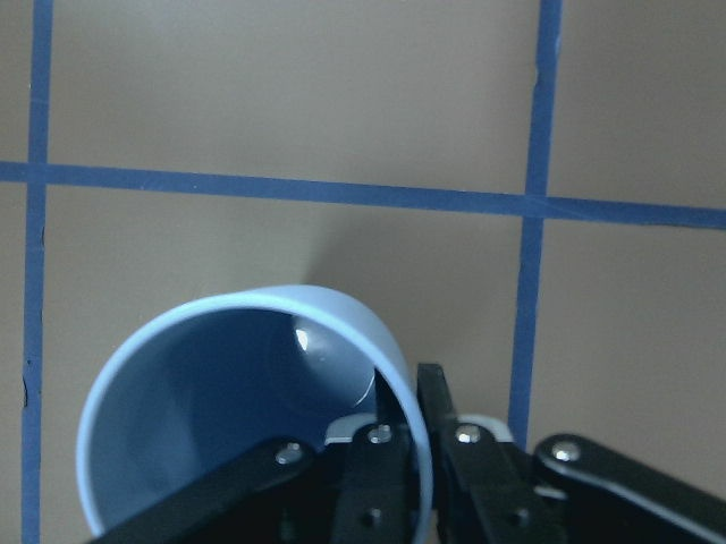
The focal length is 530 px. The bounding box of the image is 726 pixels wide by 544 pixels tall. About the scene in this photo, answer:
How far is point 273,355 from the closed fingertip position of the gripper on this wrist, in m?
0.08

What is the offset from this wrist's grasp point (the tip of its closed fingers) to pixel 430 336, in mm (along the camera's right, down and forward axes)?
(16, -8, 89)

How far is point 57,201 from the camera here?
25.4 centimetres

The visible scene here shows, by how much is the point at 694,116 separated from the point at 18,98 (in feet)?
1.02

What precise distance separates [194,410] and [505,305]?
14.4cm

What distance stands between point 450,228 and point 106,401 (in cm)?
16.2

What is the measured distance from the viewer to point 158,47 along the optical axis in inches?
9.61

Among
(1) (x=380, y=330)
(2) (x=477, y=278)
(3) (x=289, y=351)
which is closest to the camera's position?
(1) (x=380, y=330)

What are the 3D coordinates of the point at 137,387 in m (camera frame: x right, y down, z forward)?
(-0.062, 0.031, 0.140)

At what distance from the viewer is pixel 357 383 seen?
219mm

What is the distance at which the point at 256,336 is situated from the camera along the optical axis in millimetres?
206

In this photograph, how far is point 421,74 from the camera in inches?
9.41

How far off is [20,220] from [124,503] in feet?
0.60

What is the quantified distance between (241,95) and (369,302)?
0.368ft

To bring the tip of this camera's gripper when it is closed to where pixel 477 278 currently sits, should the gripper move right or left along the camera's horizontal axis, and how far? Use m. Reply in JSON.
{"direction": "right", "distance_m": 0.037}

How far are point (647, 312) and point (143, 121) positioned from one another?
249 millimetres

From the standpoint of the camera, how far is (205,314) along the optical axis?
0.16m

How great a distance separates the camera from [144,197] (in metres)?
0.25

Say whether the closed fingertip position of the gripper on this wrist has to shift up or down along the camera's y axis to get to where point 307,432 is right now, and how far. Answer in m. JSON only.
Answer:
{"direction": "down", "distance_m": 0.026}

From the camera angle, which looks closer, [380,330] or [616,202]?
[380,330]

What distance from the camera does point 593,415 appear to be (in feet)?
0.81

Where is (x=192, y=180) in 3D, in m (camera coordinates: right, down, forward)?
(-0.084, -0.042, 0.249)

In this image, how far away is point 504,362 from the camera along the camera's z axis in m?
0.25

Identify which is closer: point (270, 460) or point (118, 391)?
point (270, 460)

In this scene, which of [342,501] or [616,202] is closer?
[342,501]

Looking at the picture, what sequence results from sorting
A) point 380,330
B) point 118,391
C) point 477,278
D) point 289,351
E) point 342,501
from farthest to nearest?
point 477,278 > point 289,351 > point 380,330 > point 118,391 > point 342,501

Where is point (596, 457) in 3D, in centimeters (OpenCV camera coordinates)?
(4.4, 3.7, 10.4)
